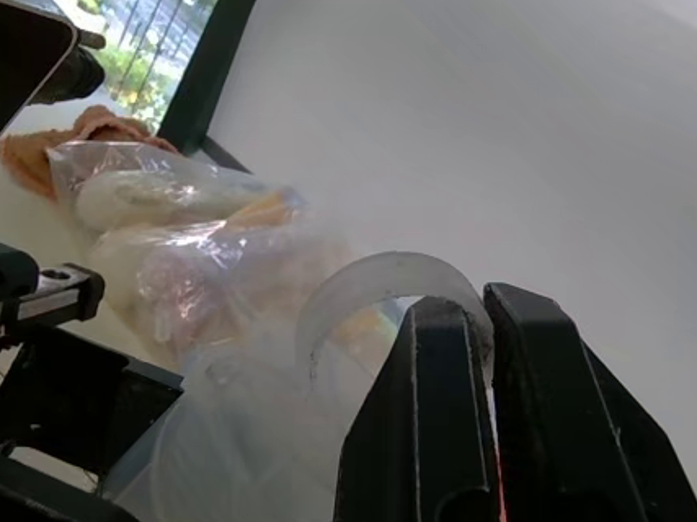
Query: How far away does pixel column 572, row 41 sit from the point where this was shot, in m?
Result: ~0.640 m.
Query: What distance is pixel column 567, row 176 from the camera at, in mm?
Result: ~654 mm.
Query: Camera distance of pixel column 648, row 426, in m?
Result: ~0.067 m.
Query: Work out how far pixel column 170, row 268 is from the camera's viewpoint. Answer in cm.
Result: ~47.9 cm.
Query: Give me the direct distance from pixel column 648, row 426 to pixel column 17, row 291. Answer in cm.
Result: ~12.8 cm.
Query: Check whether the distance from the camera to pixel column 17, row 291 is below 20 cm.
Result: Yes.
